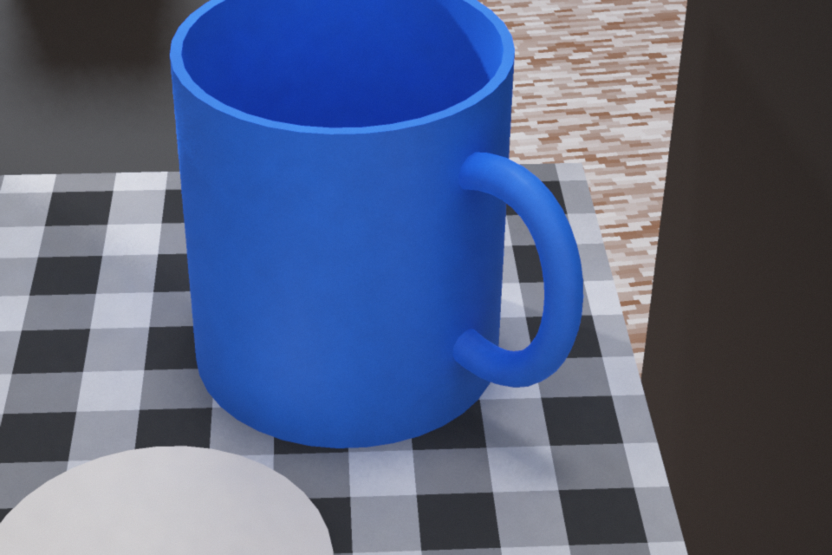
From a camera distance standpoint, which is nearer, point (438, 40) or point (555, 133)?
point (438, 40)

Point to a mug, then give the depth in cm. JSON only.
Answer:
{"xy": [357, 221], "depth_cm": 40.6}

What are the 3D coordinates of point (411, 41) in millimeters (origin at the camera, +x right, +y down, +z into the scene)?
(-1, -69, 470)

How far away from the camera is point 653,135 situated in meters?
2.112

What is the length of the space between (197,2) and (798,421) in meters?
0.519

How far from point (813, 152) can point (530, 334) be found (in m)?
0.508

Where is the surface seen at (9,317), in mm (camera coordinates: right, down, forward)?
(-125, 12, 497)

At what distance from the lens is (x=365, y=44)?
474mm

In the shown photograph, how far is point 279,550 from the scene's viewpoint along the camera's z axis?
41.3 centimetres

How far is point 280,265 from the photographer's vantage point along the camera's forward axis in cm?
41.7

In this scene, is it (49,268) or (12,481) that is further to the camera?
(49,268)

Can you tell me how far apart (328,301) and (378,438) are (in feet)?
0.165

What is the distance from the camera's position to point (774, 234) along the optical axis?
3.363ft

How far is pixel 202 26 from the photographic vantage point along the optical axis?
44.2cm

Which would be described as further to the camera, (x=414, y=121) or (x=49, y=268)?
(x=49, y=268)

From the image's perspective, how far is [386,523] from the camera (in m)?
0.427

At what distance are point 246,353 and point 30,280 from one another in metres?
0.106

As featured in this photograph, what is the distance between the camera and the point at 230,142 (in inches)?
15.84
